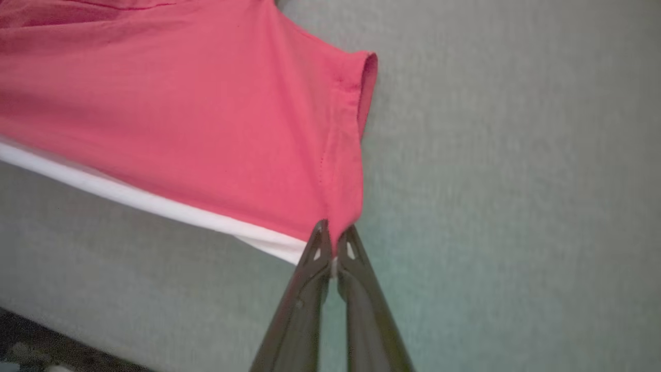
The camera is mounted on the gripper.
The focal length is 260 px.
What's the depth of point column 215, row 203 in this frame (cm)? 16.0 cm.
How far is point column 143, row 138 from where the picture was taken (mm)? 169 mm.
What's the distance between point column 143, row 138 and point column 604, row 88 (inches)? 14.5 in.
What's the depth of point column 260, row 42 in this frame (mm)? 175 mm.
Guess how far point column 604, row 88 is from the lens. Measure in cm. 20.5 cm.
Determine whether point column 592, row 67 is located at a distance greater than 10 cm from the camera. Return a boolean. True
